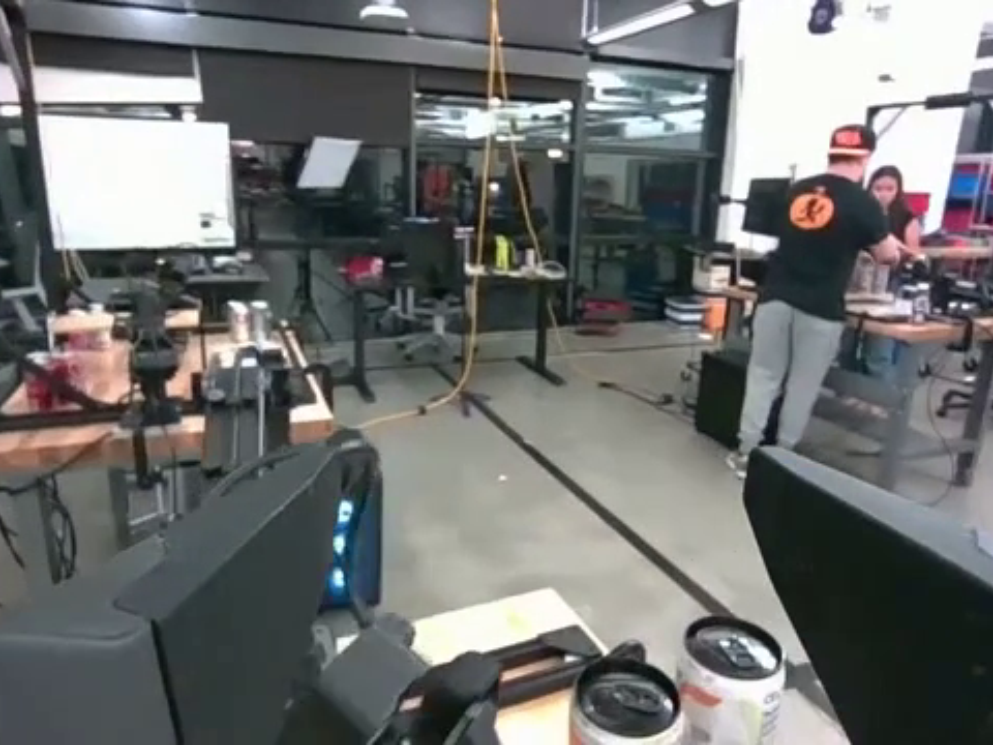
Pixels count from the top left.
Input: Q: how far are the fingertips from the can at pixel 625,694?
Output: roughly 28.2 cm
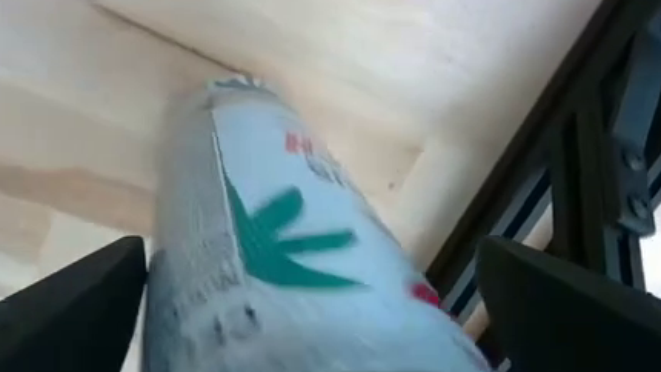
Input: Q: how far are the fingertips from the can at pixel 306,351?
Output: roughly 4.3 cm
